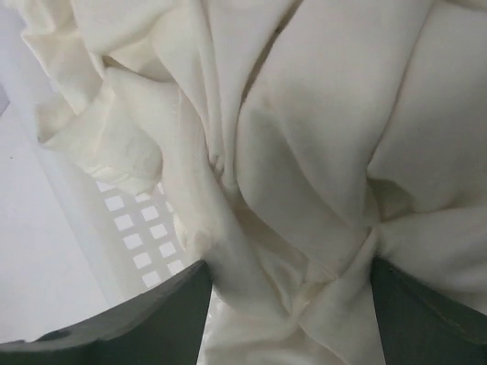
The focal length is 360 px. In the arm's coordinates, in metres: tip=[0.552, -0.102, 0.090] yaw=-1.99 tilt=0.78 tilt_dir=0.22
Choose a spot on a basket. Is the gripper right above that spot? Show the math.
Basket: pixel (138, 229)
Spot straight below the gripper: (291, 267)
Error right in the picture ~ -0.086 m
Error up in the picture ~ 0.006 m
Picture right, in the arm's axes = (cos(yaw), sin(yaw)) = (cos(-1.99), sin(-1.99)) = (-0.407, -0.913)
Picture up, in the arm's axes = (-sin(yaw), cos(yaw)) = (0.913, -0.407)
Move = error right * picture right + error up * picture up = -0.086 * (-0.407, -0.913) + 0.006 * (0.913, -0.407) = (0.040, 0.076) m
Target = tip + move = (0.552, -0.102) + (0.040, 0.076) = (0.592, -0.026) m
Distance to move = sqrt(0.040**2 + 0.076**2) = 0.086 m
Lined up (within 0.02 m)? 0.086 >= 0.02, so no
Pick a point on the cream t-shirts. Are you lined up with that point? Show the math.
Cream t-shirts: pixel (312, 138)
Spot straight below the gripper: (291, 267)
Error right in the picture ~ 0.023 m
Error up in the picture ~ 0.054 m
Picture right, in the arm's axes = (cos(yaw), sin(yaw)) = (cos(-1.99), sin(-1.99)) = (-0.407, -0.913)
Picture up, in the arm's axes = (-sin(yaw), cos(yaw)) = (0.913, -0.407)
Move = error right * picture right + error up * picture up = 0.023 * (-0.407, -0.913) + 0.054 * (0.913, -0.407) = (0.040, -0.043) m
Target = tip + move = (0.552, -0.102) + (0.040, -0.043) = (0.592, -0.145) m
Distance to move = sqrt(0.040**2 + (-0.043)**2) = 0.059 m
Lined up (within 0.02 m)? 0.059 >= 0.02, so no
